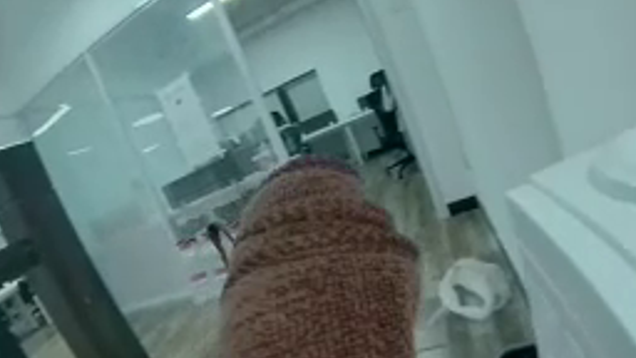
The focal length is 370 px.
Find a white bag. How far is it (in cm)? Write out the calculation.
Pixel: (473, 287)
Opposite edges: (440, 289), (508, 289)
Apparent span = 508 - 440 = 68 px
Real span ≈ 29.1 cm
Distance from the camera = focal length · real span / apparent span = 370 · 29.1 / 68 = 158.3 cm
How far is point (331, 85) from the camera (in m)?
5.690
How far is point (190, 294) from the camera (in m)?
3.112
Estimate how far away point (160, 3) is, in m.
2.486
